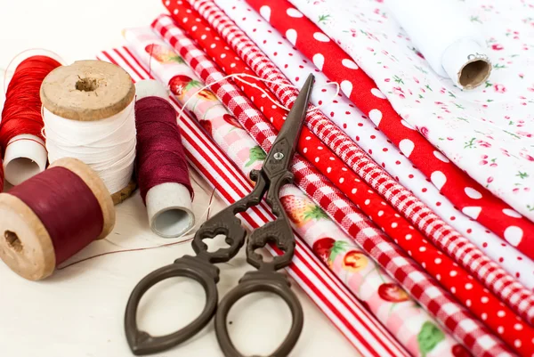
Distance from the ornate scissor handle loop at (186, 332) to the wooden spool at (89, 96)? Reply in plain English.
It comes to 3.8 inches.
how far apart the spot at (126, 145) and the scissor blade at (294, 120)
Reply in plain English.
They're about 2.6 inches apart.
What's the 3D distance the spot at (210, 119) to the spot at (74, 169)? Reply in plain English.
roughly 3.1 inches
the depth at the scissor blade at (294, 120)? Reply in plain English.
Maybe 16.3 inches.
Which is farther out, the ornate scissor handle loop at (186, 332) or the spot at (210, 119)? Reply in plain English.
The spot at (210, 119) is more distant.
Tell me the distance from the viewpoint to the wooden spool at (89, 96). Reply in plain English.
Estimated at 15.0 inches.
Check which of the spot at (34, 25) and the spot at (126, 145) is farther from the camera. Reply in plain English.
I think the spot at (34, 25).
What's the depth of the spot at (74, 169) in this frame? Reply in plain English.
14.8 inches, roughly.
